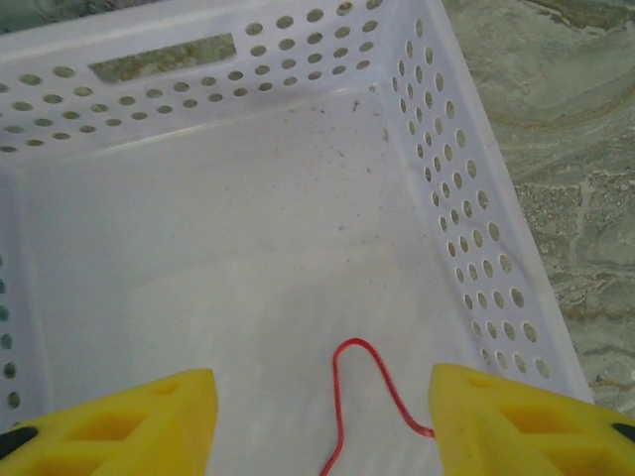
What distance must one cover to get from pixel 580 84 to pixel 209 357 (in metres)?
0.29

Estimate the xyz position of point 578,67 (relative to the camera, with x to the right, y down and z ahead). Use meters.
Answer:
(0.175, -0.115, 0.259)

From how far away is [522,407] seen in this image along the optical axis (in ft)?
0.23

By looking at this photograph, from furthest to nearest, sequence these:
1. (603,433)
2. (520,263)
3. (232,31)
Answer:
(232,31) → (520,263) → (603,433)

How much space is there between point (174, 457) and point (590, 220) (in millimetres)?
264

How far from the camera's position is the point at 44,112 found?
0.636 ft

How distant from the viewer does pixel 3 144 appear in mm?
207

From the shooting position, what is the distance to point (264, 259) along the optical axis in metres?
0.23

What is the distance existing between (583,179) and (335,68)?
171 millimetres

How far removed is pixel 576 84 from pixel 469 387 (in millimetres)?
264

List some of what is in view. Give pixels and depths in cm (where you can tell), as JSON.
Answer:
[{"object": "red cable", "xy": [369, 349]}, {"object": "pale basket", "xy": [466, 248], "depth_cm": 20.7}]

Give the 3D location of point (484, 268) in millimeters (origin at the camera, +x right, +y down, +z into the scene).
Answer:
(79, 14, 185)

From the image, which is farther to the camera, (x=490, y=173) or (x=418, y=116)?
(x=418, y=116)

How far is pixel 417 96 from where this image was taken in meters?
0.21

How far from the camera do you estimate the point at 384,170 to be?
23.7 cm

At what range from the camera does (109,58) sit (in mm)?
175

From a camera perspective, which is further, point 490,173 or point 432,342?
point 432,342

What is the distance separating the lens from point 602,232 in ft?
0.78
